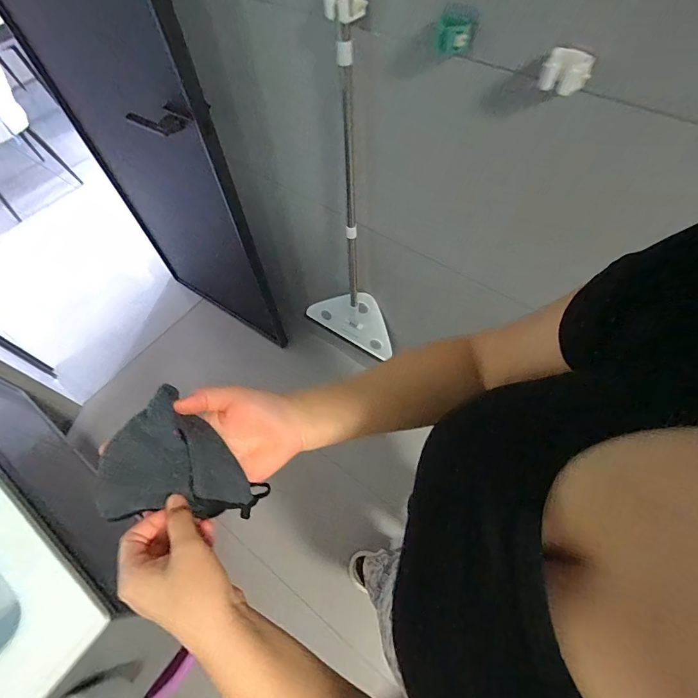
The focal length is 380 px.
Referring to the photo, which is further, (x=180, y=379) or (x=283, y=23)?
(x=180, y=379)

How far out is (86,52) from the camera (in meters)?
1.037

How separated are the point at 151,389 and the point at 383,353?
1.042 meters

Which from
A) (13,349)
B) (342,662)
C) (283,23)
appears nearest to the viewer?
(283,23)

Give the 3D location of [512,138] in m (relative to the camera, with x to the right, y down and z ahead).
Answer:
(0.258, -0.332, 0.595)

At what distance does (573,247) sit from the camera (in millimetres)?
668

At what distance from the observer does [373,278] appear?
43.66 inches

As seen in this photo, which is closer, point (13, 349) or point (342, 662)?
point (342, 662)

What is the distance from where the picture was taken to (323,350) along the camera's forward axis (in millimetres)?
1678

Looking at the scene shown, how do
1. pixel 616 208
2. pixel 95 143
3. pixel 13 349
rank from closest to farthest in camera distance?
pixel 616 208 → pixel 95 143 → pixel 13 349

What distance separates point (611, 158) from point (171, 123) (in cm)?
93.4

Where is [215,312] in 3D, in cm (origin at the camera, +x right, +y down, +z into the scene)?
(-59.4, -16.2, 168.2)

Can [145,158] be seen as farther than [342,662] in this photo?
Yes

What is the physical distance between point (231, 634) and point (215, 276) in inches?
67.79

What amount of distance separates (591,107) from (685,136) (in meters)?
0.116

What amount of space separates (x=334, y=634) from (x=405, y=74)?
152.0 centimetres

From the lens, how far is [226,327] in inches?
65.97

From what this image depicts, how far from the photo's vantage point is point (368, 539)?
1.335 m

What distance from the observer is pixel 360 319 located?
124.6cm

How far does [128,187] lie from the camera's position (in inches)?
57.51

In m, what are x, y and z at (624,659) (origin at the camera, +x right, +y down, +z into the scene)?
(0.117, 0.132, 0.160)

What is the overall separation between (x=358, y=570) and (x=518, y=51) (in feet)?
4.575

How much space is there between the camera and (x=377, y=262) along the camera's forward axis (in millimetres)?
1048
